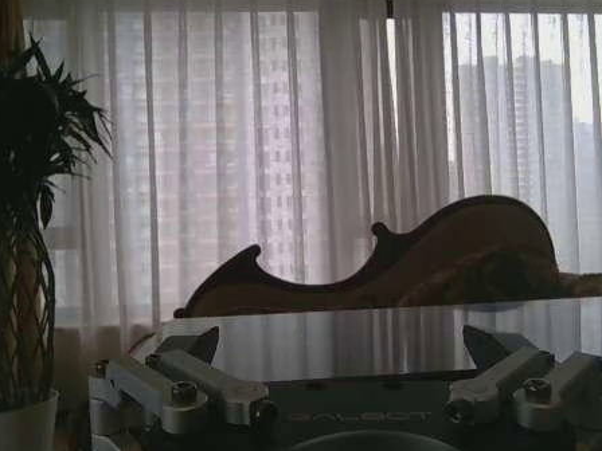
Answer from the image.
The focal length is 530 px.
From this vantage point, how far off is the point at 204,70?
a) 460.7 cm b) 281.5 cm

b) 281.5 cm

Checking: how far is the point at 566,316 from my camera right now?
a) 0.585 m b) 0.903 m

b) 0.903 m

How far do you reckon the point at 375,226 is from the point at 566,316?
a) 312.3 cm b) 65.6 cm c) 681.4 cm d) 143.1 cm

d) 143.1 cm

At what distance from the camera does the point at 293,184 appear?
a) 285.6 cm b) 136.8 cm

a) 285.6 cm

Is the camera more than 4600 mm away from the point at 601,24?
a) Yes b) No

b) No

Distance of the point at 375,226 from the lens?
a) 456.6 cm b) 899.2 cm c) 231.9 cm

c) 231.9 cm

